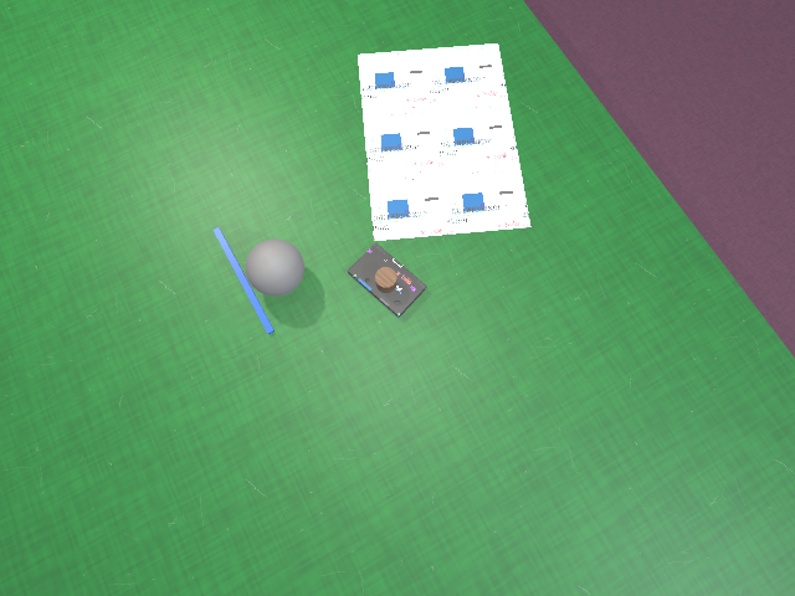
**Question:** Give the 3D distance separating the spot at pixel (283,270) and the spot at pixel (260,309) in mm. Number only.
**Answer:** 78

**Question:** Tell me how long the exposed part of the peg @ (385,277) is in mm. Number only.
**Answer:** 24

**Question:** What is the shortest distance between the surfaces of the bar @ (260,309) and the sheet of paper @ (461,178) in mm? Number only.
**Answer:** 169

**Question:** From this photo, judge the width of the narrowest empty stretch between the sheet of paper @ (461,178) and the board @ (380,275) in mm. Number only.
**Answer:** 6

